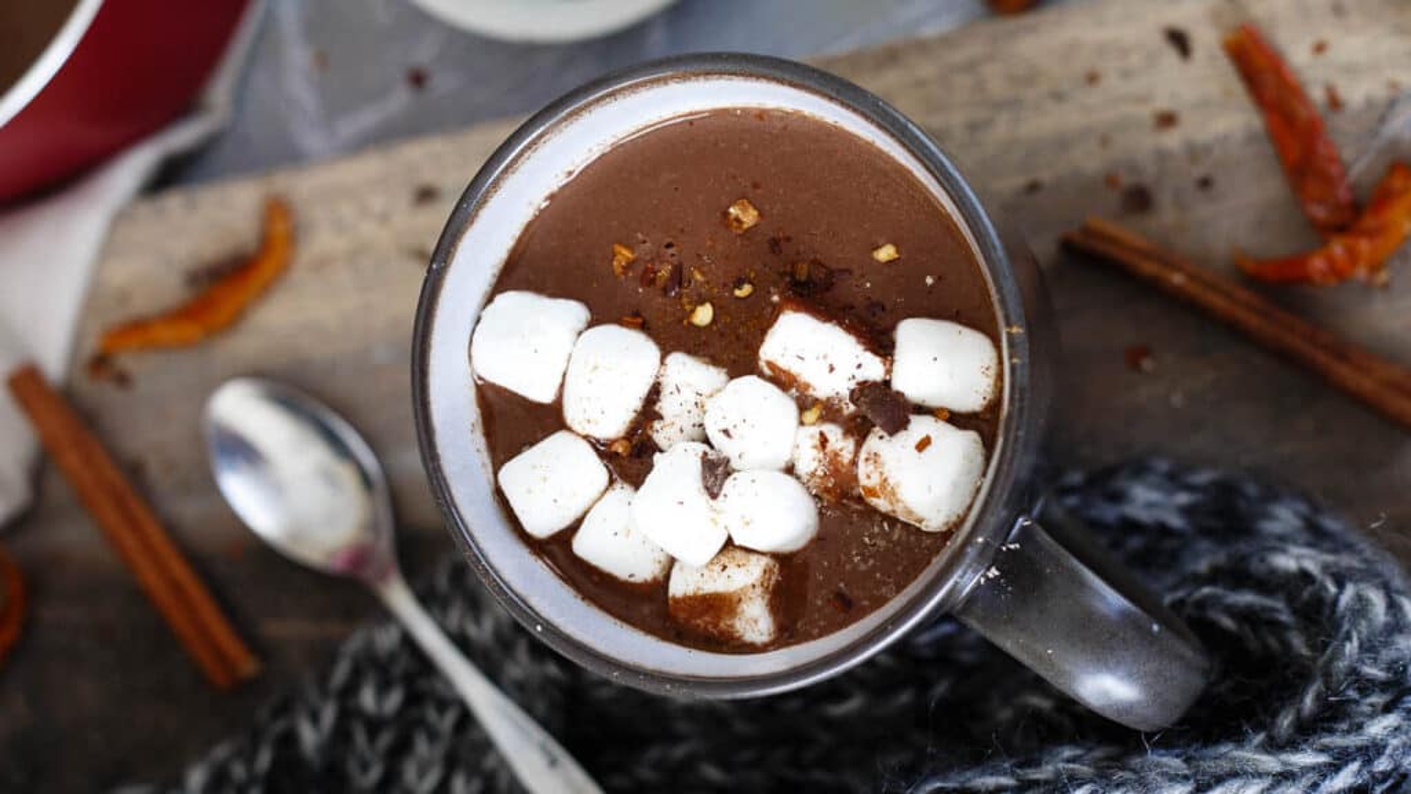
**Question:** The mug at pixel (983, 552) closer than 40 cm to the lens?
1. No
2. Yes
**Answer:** 2

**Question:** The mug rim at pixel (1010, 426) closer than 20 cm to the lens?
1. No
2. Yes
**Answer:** 1

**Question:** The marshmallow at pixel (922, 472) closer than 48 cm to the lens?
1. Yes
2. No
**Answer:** 1

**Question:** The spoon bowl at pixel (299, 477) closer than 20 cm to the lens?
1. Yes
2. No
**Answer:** 2

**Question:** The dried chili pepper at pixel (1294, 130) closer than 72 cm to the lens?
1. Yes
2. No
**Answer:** 1

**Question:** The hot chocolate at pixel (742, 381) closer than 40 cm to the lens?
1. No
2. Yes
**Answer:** 2

